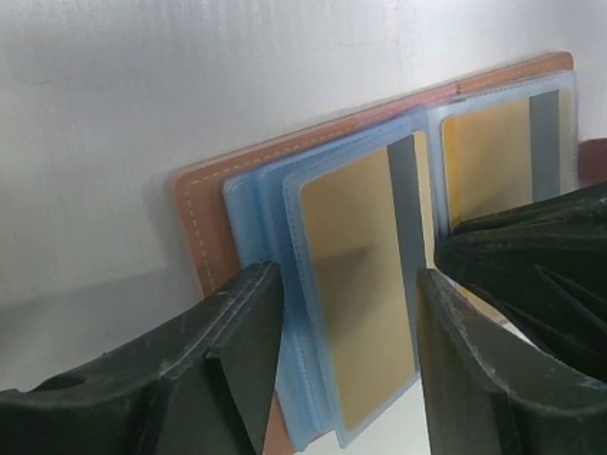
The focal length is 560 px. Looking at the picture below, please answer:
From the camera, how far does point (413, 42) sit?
0.171 metres

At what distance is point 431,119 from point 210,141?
0.072m

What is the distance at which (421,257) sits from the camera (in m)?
0.190

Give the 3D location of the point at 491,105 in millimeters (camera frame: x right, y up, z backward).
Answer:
(65, 42, -188)

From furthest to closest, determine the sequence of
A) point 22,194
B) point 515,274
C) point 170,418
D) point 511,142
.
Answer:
point 511,142
point 515,274
point 22,194
point 170,418

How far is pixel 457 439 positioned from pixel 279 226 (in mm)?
93

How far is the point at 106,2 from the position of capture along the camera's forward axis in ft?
0.431

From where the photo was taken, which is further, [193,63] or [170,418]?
[193,63]

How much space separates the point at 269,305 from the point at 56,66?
0.237ft

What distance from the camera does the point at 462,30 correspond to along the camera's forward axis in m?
0.178

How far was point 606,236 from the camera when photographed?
140mm

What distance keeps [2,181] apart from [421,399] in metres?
0.164

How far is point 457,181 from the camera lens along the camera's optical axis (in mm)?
191

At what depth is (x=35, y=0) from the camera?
12.5 centimetres

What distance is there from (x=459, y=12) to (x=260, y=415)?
5.36 inches

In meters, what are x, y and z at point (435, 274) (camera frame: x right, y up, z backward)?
(0.031, -0.011, -0.131)

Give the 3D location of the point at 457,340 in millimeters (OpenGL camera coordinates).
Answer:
(25, -19, -90)

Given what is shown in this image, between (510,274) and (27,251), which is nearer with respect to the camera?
(27,251)

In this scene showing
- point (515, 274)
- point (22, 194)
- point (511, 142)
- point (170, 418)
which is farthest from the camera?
point (511, 142)

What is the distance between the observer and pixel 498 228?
0.581 feet

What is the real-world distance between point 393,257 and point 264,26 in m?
0.082

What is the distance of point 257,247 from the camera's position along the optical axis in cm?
15.9

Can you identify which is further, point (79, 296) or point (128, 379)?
point (79, 296)
